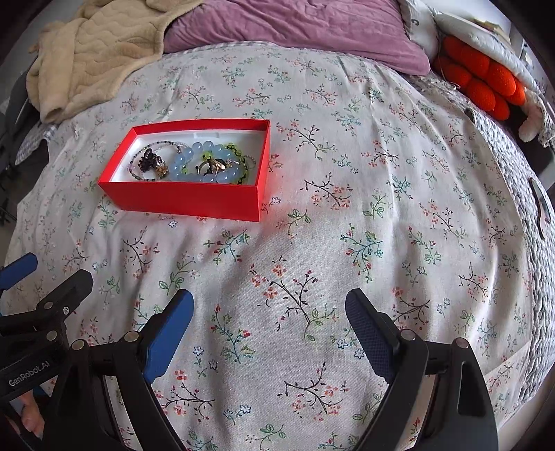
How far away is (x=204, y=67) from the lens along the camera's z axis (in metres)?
0.307

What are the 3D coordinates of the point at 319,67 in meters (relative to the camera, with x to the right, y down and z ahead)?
(0.093, -0.319, 0.307)

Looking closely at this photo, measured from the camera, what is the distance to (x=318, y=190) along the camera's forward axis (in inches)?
8.91

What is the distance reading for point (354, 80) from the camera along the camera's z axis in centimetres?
29.6

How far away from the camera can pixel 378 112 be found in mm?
284

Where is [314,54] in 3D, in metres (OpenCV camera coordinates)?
(0.094, -0.390, 0.334)

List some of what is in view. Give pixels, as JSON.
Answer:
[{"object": "purple pillow", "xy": [295, 27]}]

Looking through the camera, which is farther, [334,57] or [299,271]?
[334,57]

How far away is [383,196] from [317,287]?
13.1 centimetres

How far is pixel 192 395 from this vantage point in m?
0.135

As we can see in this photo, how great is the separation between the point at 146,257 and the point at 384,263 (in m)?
0.238

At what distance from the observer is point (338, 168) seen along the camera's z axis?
240mm

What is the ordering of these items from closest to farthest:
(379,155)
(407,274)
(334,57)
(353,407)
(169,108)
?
(353,407) → (407,274) → (379,155) → (169,108) → (334,57)

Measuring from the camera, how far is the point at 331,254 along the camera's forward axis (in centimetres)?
18.9

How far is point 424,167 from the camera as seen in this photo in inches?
9.35

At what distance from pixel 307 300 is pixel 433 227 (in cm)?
17.4

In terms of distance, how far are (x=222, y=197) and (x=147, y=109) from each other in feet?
1.066

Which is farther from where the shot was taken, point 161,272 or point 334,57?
point 334,57
